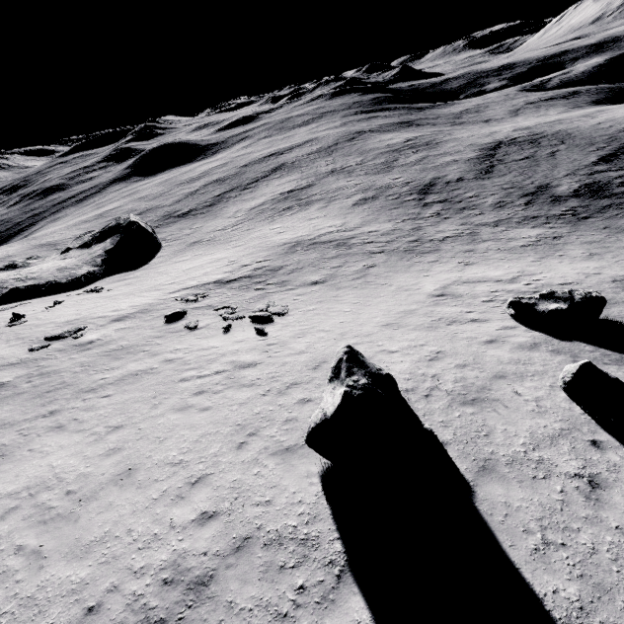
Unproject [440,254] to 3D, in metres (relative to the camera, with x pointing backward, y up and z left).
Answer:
(-23.89, 4.38, -9.73)

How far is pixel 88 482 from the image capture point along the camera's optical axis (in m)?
8.46

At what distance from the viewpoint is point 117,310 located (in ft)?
70.9

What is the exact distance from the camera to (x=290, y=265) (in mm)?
25544

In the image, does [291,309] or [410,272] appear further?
[410,272]

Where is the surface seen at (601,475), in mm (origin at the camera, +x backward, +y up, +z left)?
(-7188, -3711, -6586)

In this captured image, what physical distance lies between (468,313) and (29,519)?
56.9 ft

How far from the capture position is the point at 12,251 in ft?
203

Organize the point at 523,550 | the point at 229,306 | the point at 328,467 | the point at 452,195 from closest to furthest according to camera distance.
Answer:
the point at 523,550, the point at 328,467, the point at 229,306, the point at 452,195

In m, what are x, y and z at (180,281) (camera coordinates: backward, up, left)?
(-26.67, 2.56, 11.14)

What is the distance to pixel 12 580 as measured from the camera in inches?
258

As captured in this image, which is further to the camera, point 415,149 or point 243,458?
point 415,149

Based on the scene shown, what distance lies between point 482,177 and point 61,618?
154ft

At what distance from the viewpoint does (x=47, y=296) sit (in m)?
31.7

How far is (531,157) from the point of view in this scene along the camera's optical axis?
4025 centimetres

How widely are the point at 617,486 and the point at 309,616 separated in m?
7.05

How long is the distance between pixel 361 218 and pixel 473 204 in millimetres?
11587

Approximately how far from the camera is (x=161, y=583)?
618 cm

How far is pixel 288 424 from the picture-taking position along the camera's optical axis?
9.50 metres

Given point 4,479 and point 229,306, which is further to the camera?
point 229,306

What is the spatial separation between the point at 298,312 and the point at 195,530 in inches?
471

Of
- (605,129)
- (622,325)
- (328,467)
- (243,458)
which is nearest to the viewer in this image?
(328,467)

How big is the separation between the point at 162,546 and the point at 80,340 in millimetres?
14736
